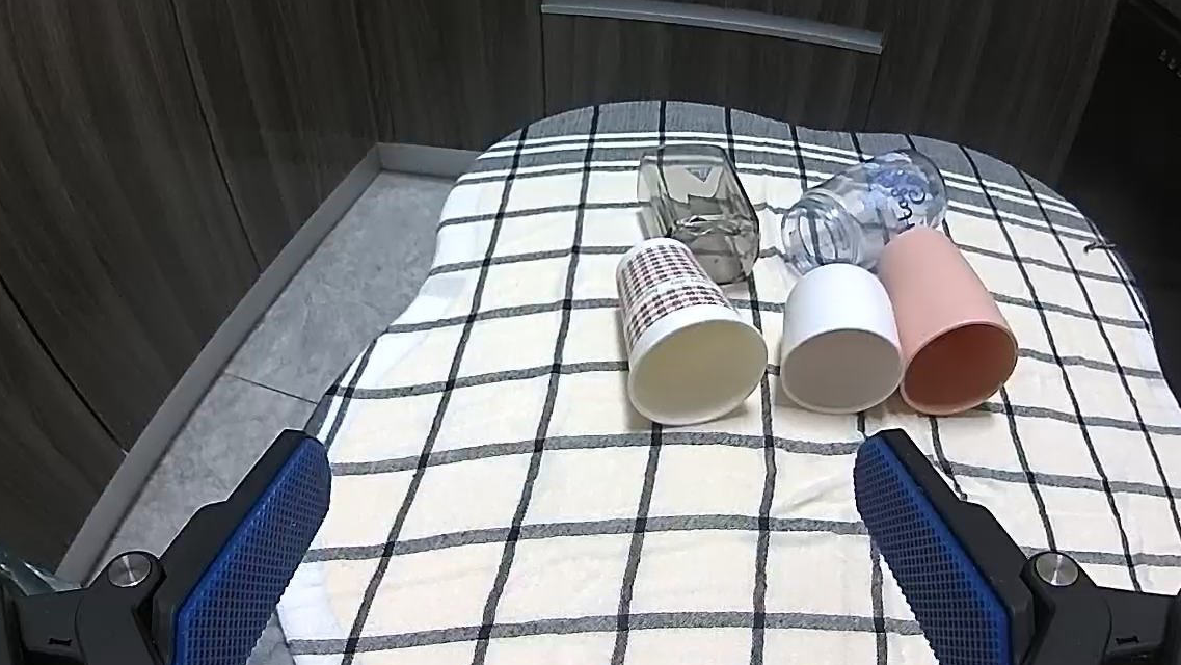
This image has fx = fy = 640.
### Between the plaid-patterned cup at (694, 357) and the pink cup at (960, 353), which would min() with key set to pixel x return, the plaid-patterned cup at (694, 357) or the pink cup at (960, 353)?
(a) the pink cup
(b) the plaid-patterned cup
b

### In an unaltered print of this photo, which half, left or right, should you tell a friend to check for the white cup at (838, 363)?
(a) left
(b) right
b

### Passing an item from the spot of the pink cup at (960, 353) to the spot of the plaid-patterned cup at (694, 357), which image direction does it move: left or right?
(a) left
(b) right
a

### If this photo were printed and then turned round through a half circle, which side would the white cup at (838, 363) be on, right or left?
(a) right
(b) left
b

